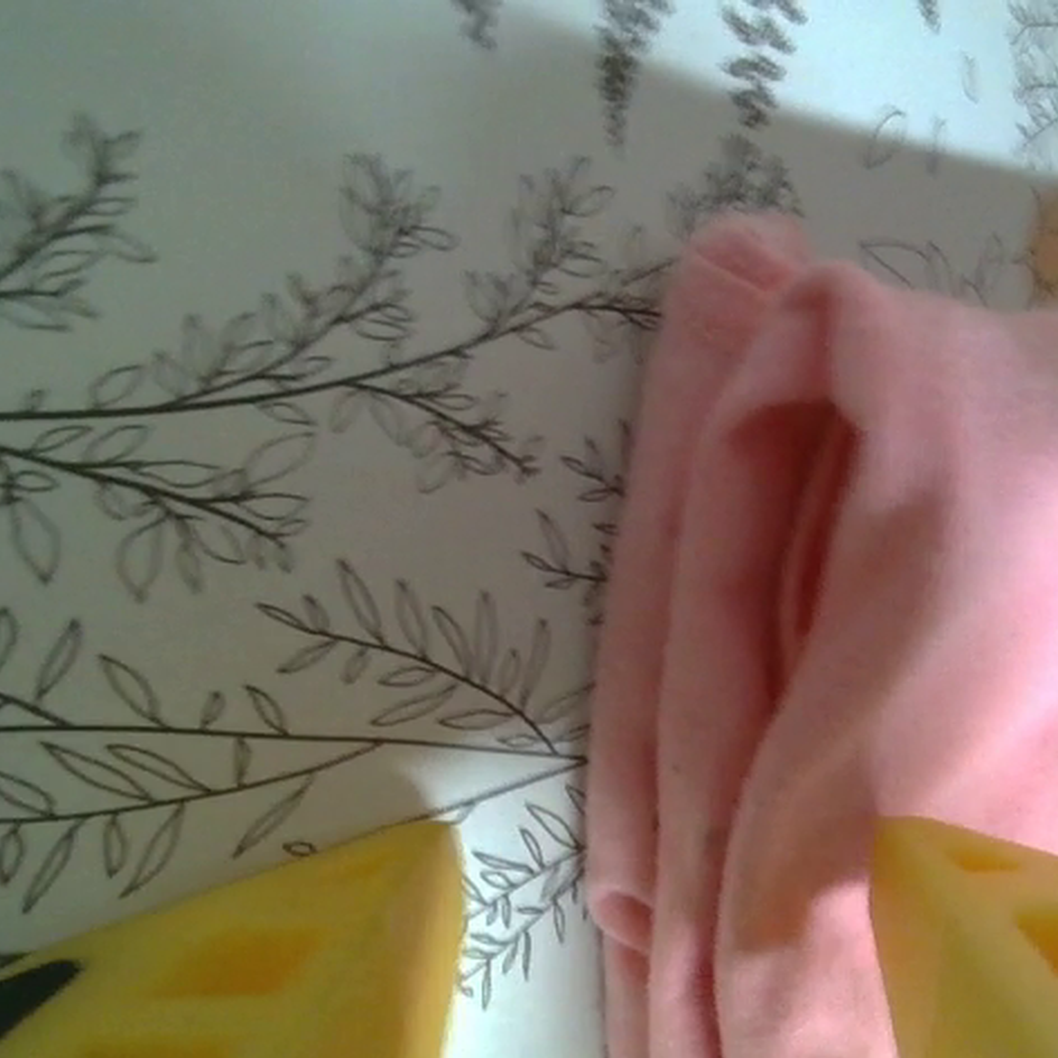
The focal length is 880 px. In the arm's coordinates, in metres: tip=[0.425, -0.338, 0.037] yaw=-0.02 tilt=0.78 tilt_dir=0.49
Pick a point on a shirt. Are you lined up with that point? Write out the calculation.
Shirt: pixel (1000, 583)
Where the gripper would land if lowered vertically: (665, 858)
Gap right in the picture: about 0.025 m
Gap up in the picture: about 0.030 m
Picture right, in the arm's axes = (cos(yaw), sin(yaw)) = (cos(-0.02), sin(-0.02)) = (1.000, -0.020)
Picture up, in the arm's axes = (-sin(yaw), cos(yaw)) = (0.020, 1.000)
Move = gap right * picture right + gap up * picture up = 0.025 * (1.000, -0.020) + 0.030 * (0.020, 1.000) = (0.026, 0.029) m
Goal = tip + move = (0.425, -0.338) + (0.026, 0.029) = (0.451, -0.309) m
Distance to move = sqrt(0.026^2 + 0.029^2) = 0.039 m
Lined up (within 0.02 m)? 0.039 >= 0.02, so no
